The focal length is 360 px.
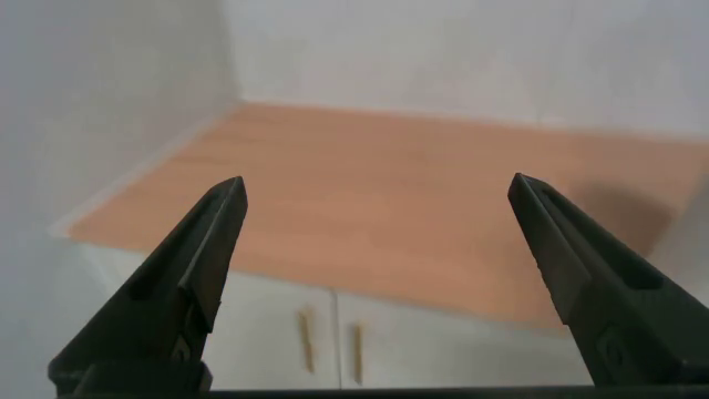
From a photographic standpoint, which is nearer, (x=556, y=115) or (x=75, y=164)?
(x=75, y=164)

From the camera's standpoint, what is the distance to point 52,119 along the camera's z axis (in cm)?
54.8

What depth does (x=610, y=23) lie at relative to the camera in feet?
2.35

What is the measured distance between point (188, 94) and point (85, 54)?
0.25 meters

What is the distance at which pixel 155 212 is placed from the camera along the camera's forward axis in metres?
0.59

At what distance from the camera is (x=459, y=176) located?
66.0 cm

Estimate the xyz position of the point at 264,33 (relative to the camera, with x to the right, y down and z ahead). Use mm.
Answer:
(-224, -426, 894)

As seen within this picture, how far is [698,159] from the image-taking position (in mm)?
717

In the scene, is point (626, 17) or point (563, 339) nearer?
point (563, 339)

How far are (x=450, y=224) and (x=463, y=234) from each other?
0.092 ft

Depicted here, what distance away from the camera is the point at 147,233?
547 millimetres

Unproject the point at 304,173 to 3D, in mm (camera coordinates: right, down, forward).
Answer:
(-94, -58, 679)

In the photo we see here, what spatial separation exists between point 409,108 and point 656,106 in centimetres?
54.5

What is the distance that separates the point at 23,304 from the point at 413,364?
59.8 cm

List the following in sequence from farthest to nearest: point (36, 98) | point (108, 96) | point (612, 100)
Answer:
point (612, 100) > point (108, 96) > point (36, 98)

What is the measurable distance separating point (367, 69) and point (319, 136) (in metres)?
0.23

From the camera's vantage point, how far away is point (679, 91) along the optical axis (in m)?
0.76

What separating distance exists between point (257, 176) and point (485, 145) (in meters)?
0.48

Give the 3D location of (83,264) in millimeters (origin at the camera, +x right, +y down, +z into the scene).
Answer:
(-458, 102, 603)

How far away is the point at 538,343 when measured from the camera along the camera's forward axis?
446 millimetres

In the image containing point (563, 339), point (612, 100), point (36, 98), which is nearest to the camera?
point (563, 339)

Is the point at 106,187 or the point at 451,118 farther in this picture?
the point at 451,118

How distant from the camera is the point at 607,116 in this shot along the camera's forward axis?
0.82m
